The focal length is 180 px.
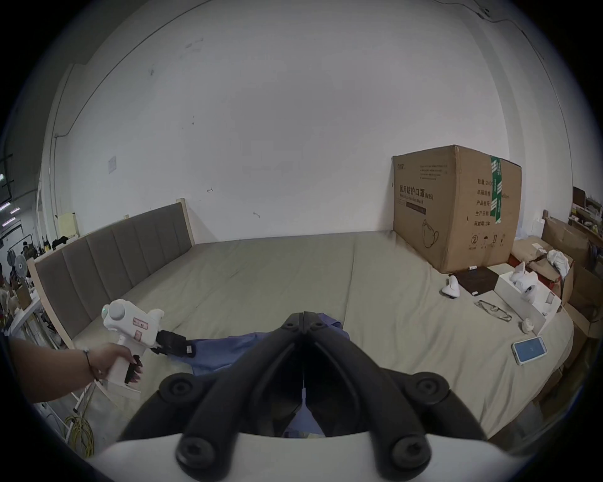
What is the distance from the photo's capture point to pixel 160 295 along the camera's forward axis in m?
0.590

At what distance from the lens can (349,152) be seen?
995mm

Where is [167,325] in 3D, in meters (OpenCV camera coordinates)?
(-0.435, 0.275, 0.428)

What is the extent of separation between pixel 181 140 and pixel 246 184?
2.210 ft

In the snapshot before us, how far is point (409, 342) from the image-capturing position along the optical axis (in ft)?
1.078

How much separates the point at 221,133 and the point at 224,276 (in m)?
0.957

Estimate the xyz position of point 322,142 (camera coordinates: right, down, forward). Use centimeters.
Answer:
(12.8, -60.6, 98.8)

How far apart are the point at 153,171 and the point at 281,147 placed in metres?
1.141

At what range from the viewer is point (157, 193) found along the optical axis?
1.169 m

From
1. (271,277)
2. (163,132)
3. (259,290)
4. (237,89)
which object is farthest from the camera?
(163,132)

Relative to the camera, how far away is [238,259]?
0.894m

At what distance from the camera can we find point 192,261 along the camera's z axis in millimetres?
928

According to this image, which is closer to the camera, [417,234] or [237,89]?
[417,234]

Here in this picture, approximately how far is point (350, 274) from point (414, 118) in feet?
3.686

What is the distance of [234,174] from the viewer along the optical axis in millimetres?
1094

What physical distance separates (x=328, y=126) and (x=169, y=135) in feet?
4.016

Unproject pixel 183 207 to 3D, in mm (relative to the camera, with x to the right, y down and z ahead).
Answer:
(-897, -258, 1150)

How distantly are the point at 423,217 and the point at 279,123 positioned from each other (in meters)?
0.987

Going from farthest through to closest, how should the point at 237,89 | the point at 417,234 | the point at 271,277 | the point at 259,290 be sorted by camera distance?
1. the point at 237,89
2. the point at 417,234
3. the point at 271,277
4. the point at 259,290

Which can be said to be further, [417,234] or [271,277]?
[417,234]

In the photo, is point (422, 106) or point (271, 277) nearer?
point (271, 277)

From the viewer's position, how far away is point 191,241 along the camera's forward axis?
123.6 centimetres

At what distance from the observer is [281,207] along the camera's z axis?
1.150m
